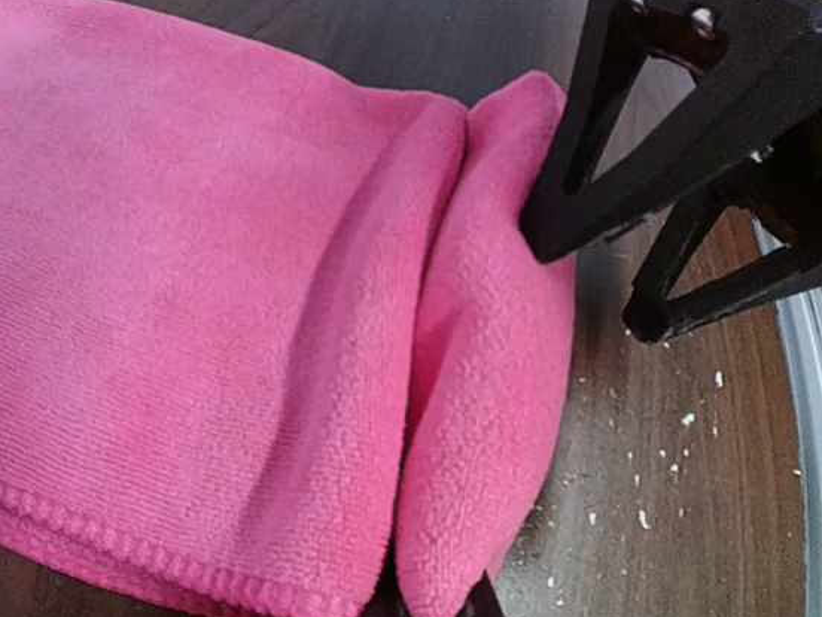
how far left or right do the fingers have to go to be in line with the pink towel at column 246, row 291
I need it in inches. Roughly 1.7in left for the pink towel at column 246, row 291.
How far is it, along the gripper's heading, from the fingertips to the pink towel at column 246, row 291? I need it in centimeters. 3.9cm more.
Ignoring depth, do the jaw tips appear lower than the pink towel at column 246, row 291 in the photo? Yes.
